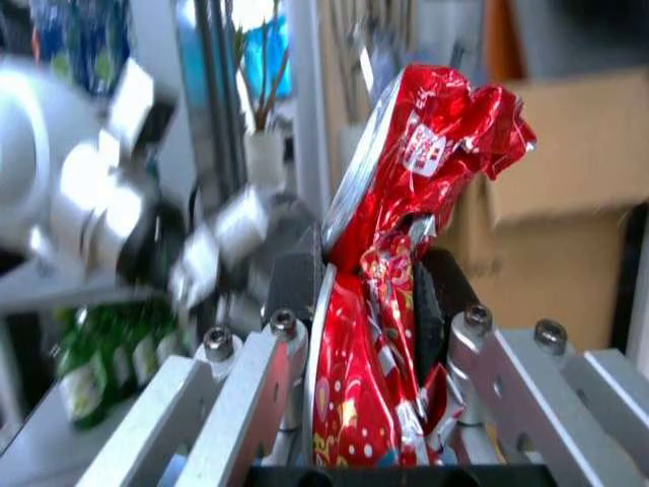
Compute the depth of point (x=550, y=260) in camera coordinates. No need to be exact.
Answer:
63 cm
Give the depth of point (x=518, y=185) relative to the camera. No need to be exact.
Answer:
53 cm
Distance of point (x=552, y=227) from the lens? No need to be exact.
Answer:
61 cm
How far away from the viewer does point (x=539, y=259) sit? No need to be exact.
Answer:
62 cm
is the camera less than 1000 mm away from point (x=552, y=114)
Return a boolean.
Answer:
true
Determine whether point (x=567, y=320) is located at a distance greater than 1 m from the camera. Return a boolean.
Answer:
false
